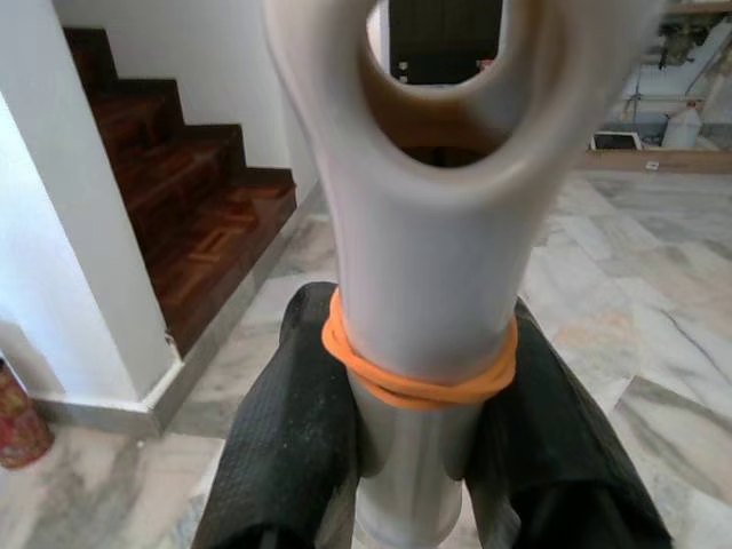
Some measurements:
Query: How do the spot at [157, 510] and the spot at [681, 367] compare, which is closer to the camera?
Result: The spot at [157, 510] is in front.
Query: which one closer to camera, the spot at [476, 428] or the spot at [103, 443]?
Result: It's the spot at [476, 428].
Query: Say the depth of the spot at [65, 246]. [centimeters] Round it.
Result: It's 77 centimetres away.
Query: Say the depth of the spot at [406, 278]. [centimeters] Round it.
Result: Approximately 7 centimetres.
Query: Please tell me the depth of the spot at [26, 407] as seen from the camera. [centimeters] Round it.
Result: 94 centimetres.
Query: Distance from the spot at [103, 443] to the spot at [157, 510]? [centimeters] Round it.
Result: It's about 23 centimetres.
